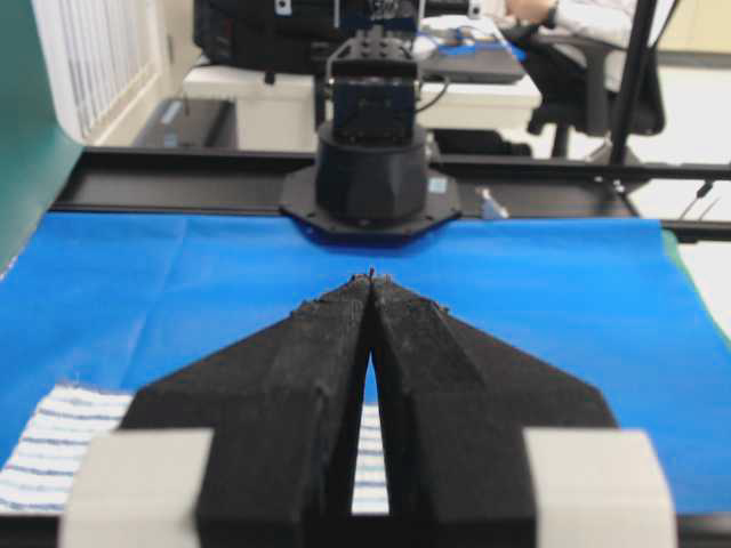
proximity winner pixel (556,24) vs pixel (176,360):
pixel (176,360)
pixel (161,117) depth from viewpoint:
1863 mm
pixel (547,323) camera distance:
655 mm
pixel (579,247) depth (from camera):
778 mm
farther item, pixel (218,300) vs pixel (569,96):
pixel (569,96)
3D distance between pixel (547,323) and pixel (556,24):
1671 mm
